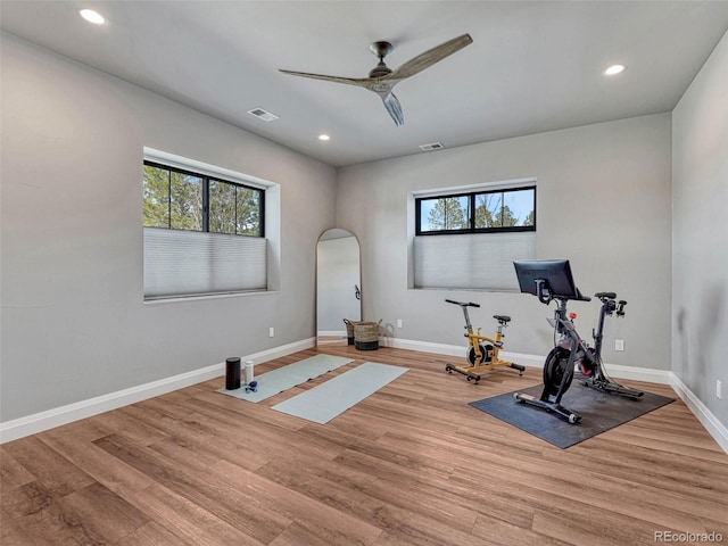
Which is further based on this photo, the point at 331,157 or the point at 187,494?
the point at 331,157

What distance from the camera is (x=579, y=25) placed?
7.83 feet

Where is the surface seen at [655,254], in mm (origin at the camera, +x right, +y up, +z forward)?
(3170, 204, 3779)

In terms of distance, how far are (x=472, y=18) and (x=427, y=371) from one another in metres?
3.42

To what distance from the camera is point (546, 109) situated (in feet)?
12.1

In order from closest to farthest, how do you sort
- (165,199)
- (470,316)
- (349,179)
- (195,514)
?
1. (195,514)
2. (165,199)
3. (470,316)
4. (349,179)

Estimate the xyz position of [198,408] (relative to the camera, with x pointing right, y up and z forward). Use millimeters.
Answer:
(-1458, -1197, 3064)

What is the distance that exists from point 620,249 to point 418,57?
3283 mm

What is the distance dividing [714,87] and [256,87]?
3.72 metres

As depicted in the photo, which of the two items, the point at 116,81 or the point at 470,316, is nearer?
the point at 116,81

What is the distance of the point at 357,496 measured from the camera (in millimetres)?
1900

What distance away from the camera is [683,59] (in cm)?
276

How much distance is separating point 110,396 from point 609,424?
13.6ft

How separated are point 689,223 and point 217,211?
491 cm

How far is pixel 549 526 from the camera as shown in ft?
5.52

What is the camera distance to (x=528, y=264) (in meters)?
3.06

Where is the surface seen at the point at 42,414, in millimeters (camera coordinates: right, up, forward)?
(-2437, -1074, 2639)

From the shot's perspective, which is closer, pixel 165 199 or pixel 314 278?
pixel 165 199

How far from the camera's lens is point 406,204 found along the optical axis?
5.27 m

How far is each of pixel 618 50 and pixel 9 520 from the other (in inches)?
189

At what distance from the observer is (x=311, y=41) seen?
8.40ft

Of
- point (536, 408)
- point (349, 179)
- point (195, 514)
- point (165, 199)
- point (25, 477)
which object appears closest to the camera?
point (195, 514)

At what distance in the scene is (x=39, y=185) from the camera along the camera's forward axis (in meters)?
2.64
